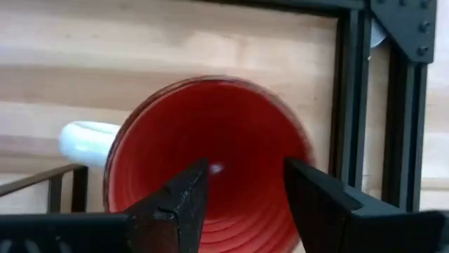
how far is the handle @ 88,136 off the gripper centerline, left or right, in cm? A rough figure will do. left 12 cm
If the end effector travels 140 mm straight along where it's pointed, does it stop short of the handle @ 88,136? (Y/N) N
